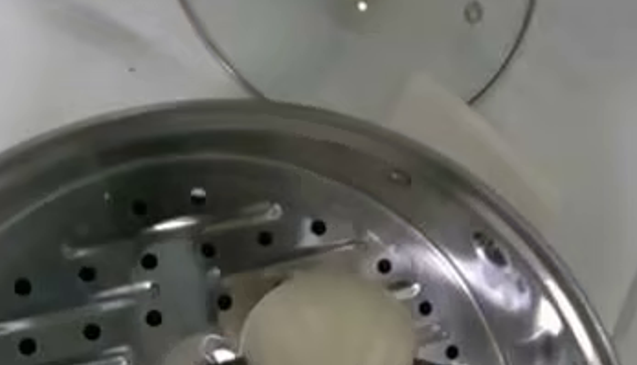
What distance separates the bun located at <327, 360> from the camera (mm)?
224
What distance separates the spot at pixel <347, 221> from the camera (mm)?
272
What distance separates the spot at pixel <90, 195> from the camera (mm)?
236
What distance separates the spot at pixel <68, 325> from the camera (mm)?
232
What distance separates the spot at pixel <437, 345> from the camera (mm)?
267
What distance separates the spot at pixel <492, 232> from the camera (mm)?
255
